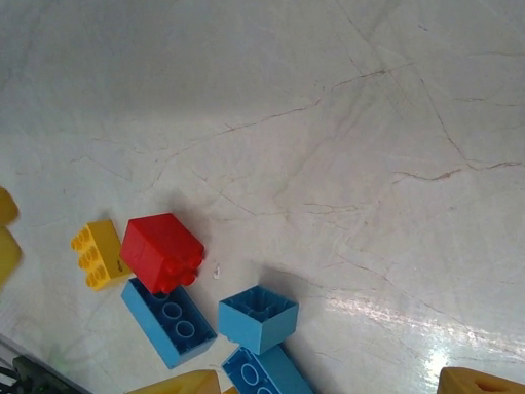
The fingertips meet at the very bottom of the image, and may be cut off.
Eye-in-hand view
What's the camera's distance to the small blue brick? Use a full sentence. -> The z-distance from the camera to the small blue brick is 21 centimeters.
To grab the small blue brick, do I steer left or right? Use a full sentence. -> The side of the gripper that the small blue brick is on is the left.
